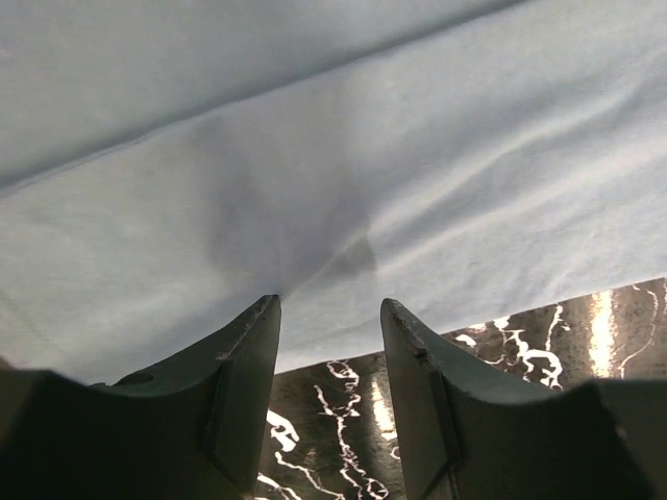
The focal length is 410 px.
The point at x=187, y=217 closer than 6 cm to the lens? Write 1 for yes and 0 for no.
=> 0
i need the depth for the point at x=224, y=347
In centimetres, please.
=> 9.3 cm
Camera distance of the point at x=99, y=80? In centimetres, please.
=> 12.4 cm
Depth estimate for the point at x=517, y=142, please. In centimetres, please.
=> 14.1 cm
Please tell me the depth of the point at x=126, y=210 as seen from the camera. In centimetres, please.
=> 14.6 cm
The point at x=224, y=347 and the point at x=517, y=142: distance? In centimetres, please.
=> 11.8 cm
Length of the straight line joining the point at x=126, y=210 and the point at x=455, y=119? In centimetres, please.
=> 12.1 cm
Estimate depth: the point at x=455, y=119. In centimetres, please.
=> 13.6 cm
